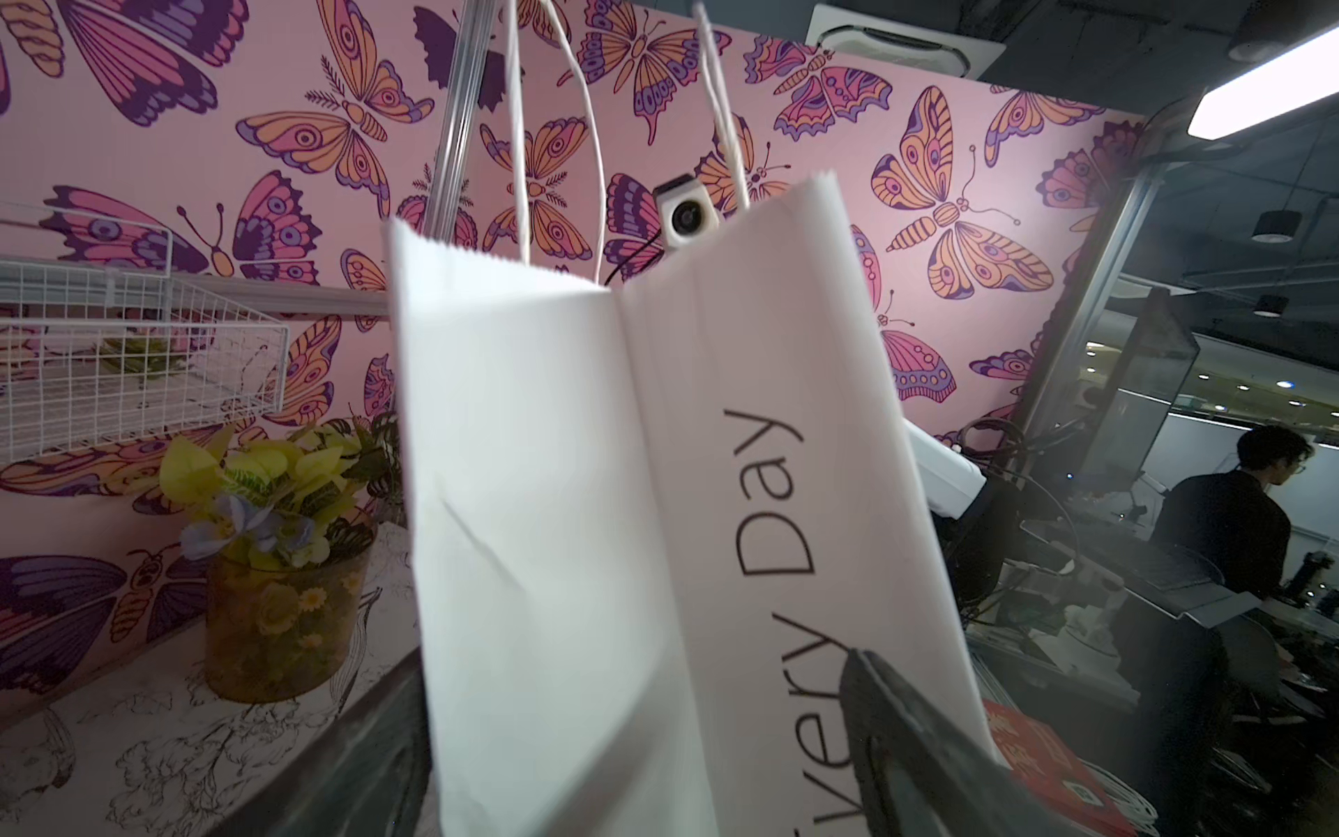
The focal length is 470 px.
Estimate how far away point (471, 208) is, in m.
0.83
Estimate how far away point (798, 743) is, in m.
0.11
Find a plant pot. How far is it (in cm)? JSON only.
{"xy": [281, 617], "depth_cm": 50.7}
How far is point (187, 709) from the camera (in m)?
0.49
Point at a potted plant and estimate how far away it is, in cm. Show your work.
Position in the image: (281, 530)
Opposite edges: (271, 439), (284, 699)
Span in pixels = sqrt((284 - 271)^2 + (699 - 439)^2) = 260 px
Actual span ≈ 27.9 cm
Depth = focal length * actual span / span in pixels = 470 * 27.9 / 260 = 50.4 cm
